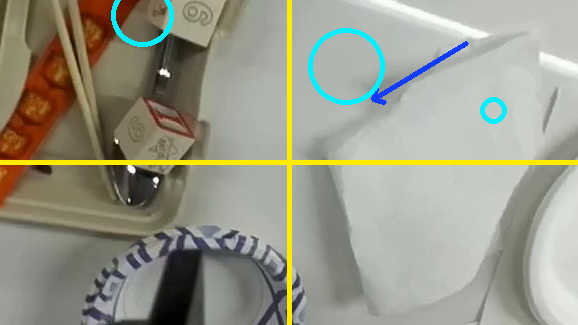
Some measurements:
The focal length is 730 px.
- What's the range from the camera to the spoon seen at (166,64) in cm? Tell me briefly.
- It's roughly 42.9 cm from the lens.
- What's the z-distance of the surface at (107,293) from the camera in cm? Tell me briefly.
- I'd say 45.3 cm.
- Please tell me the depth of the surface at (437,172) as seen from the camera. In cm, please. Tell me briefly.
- The surface at (437,172) sits about 51.1 cm away.
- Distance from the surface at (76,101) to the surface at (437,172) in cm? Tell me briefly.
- roughly 24.7 cm
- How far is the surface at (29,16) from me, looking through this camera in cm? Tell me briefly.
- About 40.4 cm.
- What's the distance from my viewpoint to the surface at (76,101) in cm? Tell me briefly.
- It's 43.3 cm away.
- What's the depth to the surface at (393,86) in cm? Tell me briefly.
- 48.4 cm.
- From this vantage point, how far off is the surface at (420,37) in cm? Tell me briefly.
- The camera is 47.2 cm from the surface at (420,37).
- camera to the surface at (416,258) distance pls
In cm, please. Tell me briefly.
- Its depth is about 52.5 cm.
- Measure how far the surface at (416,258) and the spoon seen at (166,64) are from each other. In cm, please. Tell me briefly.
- My estimate is 22.9 cm.
